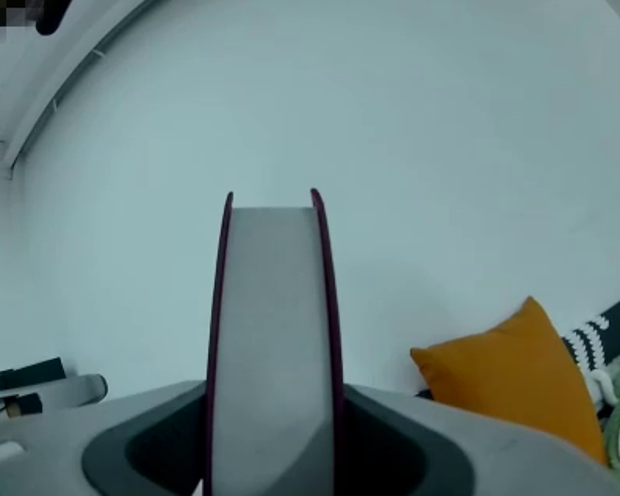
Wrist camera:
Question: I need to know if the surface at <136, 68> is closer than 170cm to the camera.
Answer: yes

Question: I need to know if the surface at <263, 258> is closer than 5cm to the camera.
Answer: no

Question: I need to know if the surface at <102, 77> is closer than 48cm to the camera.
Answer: no

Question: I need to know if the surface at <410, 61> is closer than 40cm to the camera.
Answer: no

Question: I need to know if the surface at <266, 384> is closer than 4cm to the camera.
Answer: no

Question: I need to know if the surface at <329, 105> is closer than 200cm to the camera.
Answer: yes

